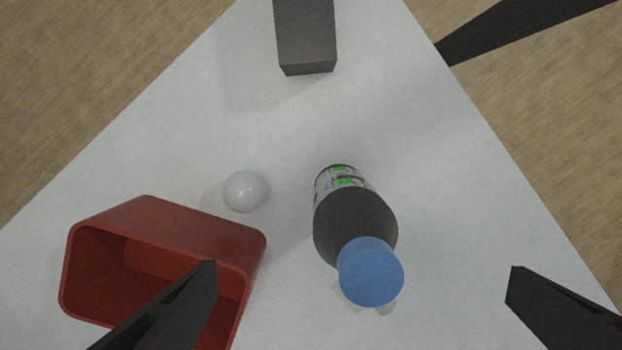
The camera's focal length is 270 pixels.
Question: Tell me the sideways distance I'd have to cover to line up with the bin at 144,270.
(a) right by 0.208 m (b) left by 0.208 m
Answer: (b) left by 0.208 m

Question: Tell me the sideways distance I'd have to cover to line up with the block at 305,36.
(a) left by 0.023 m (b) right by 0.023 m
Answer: (a) left by 0.023 m

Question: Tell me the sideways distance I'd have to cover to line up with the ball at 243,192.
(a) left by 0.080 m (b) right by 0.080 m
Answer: (a) left by 0.080 m

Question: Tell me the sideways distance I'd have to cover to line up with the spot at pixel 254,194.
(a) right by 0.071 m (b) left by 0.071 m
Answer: (b) left by 0.071 m

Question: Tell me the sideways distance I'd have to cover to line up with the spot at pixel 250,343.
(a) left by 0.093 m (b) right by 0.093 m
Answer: (a) left by 0.093 m

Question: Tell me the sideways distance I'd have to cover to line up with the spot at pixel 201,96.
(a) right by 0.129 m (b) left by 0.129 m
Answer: (b) left by 0.129 m

